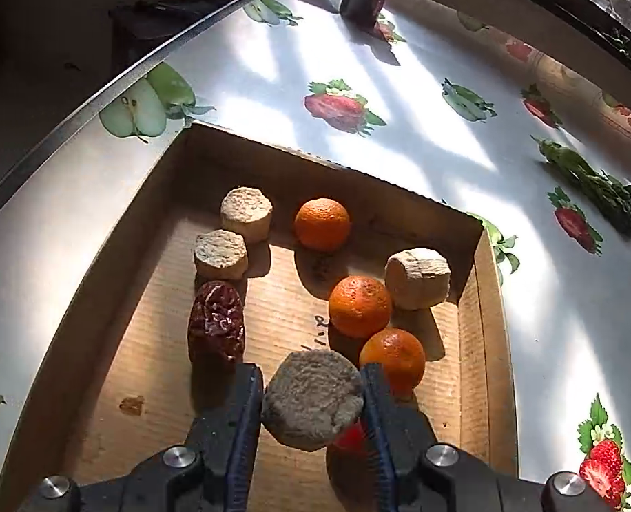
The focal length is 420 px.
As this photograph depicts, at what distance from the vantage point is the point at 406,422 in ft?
0.292

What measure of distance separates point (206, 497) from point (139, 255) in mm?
170

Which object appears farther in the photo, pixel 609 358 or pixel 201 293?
pixel 609 358

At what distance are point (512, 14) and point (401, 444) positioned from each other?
1.307 meters

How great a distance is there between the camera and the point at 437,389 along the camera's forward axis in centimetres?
22.2

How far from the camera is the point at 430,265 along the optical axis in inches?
9.09

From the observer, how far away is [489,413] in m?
0.198

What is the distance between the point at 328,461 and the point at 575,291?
26.3 cm

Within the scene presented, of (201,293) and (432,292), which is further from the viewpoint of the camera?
(432,292)

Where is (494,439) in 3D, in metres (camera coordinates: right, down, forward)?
(0.091, 0.092, 0.186)

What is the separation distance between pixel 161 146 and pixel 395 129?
208 mm

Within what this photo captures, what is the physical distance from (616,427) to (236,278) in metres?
0.295

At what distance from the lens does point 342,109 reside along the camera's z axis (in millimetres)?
367

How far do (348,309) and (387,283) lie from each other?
43 mm

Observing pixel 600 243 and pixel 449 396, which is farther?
pixel 600 243

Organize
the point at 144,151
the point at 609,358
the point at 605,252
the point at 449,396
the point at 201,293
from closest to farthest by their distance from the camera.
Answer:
the point at 201,293, the point at 449,396, the point at 144,151, the point at 609,358, the point at 605,252

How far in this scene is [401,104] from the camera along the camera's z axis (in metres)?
0.405

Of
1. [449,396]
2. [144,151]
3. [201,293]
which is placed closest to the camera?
[201,293]

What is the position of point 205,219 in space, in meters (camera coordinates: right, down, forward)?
(-0.065, -0.022, 0.246)

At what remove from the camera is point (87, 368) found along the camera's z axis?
171 millimetres

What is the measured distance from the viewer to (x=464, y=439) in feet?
0.670

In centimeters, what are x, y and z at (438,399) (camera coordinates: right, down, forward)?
(6.8, 7.9, 21.8)

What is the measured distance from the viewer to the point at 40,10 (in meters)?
1.224
